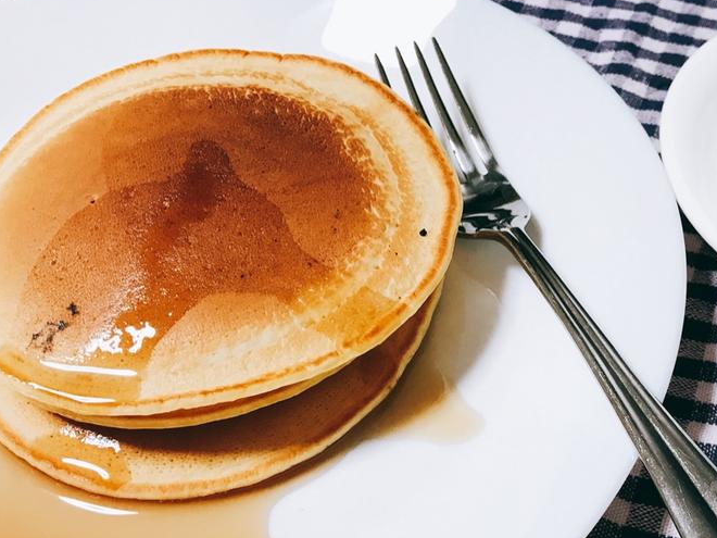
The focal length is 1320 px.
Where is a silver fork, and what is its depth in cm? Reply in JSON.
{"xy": [675, 463], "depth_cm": 28.7}
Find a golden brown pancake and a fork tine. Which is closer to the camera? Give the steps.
Golden brown pancake: pixel (196, 445), depth ≈ 31.5 cm
Fork tine: pixel (447, 119), depth ≈ 36.6 cm
Compare the depths: 31.5 < 36.6
Answer: golden brown pancake
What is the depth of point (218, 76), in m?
0.357
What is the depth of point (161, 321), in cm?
30.8
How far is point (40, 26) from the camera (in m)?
0.384
